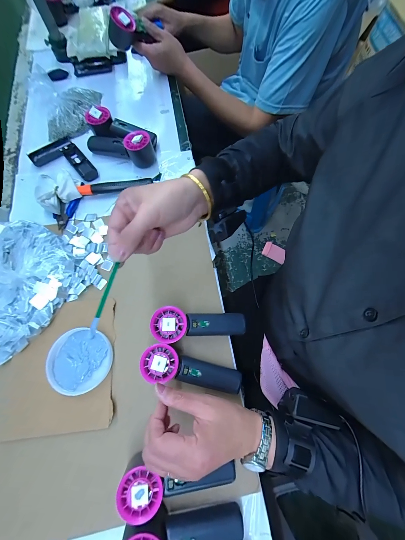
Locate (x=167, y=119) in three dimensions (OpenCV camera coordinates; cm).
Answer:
(-9.3, -40.3, 56.5)

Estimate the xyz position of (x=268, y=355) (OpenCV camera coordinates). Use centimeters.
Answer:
(12.8, 16.7, 41.3)

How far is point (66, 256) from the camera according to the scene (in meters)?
0.398

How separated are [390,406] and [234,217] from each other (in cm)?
26.3

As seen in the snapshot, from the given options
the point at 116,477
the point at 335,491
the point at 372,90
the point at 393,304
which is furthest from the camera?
the point at 116,477

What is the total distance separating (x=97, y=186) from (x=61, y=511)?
55.7 centimetres

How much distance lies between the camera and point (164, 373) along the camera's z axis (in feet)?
1.042

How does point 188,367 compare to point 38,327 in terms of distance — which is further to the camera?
point 38,327

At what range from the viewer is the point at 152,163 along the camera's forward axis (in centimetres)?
49.7

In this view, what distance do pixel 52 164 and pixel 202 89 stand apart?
45.4cm

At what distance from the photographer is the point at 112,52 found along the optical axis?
1.944 ft

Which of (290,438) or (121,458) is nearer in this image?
(290,438)

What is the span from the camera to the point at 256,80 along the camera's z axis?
61.5 centimetres

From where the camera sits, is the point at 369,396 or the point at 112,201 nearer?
the point at 369,396

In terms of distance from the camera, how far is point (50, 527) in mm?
300

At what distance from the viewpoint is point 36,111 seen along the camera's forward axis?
54.4cm

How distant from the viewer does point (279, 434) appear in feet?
0.834

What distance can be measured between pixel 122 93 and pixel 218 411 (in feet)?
2.536

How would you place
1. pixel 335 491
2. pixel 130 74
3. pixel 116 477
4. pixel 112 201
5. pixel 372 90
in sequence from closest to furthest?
pixel 372 90
pixel 335 491
pixel 116 477
pixel 112 201
pixel 130 74

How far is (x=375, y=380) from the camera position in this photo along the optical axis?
0.560 ft

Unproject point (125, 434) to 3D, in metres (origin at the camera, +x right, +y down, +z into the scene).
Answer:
(-0.140, 0.299, 0.385)

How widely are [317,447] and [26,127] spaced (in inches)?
34.17

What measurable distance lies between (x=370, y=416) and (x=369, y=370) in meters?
0.046
